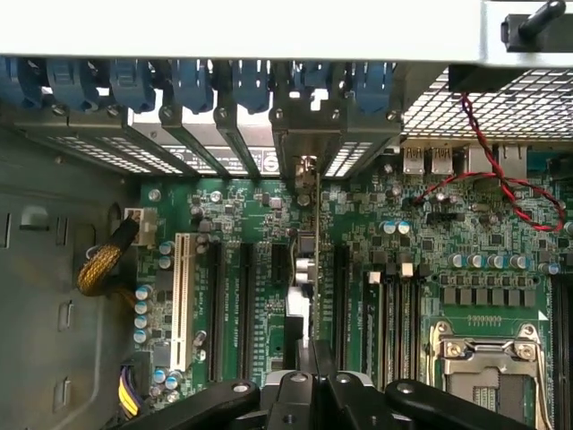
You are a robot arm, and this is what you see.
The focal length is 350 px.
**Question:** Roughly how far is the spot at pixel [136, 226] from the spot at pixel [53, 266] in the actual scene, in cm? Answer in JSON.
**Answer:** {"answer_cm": 4.4}

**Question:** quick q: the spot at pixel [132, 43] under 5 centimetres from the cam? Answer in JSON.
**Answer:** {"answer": false}

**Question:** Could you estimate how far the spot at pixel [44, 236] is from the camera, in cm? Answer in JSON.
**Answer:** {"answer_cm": 15.9}

